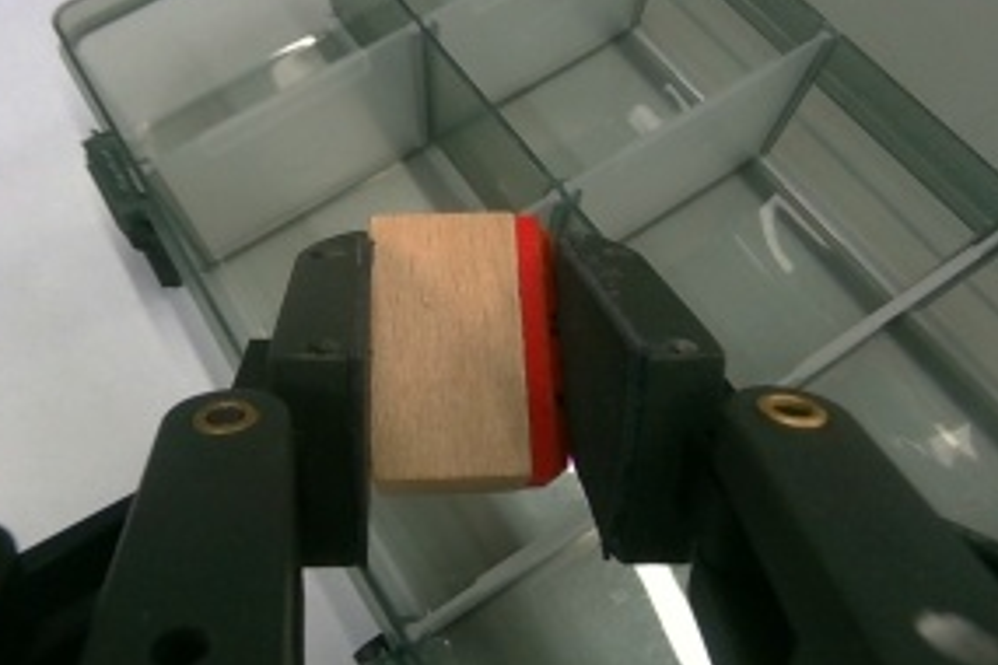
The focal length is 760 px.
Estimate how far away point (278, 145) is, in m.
0.160
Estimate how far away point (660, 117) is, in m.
0.189
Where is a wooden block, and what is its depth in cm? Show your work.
Location: (463, 414)
Endpoints: (467, 215), (467, 488)
Apparent span = 488 - 215 = 273 px
Actual span ≈ 3.6 cm
Depth = focal length × actual span / apparent span = 760 × 3.6 / 273 = 10.0 cm
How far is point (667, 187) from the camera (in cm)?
16.5
